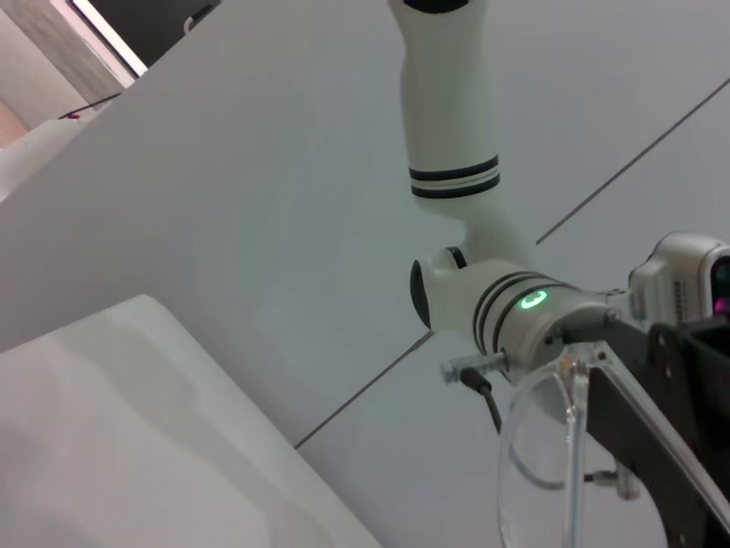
Need depth of pixel (517,54) from the camera.
Pixel (517,54) sits about 681 millimetres away.
How far does the camera sit from pixel (14,333)?
Roughly 726 millimetres.
Pixel (626,170) — depth?
Somewhere near 695 millimetres.
I want to know how far pixel (404,410) is from the camera.
About 732 millimetres.
Pixel (484,414) — depth?
The camera is 731 millimetres from pixel (484,414).
distance from camera to pixel (654,26)?
Pixel (654,26) sits about 678 millimetres away.
Would you say pixel (391,215) lies more than 1700 millimetres from where the camera is? Return a boolean.
False
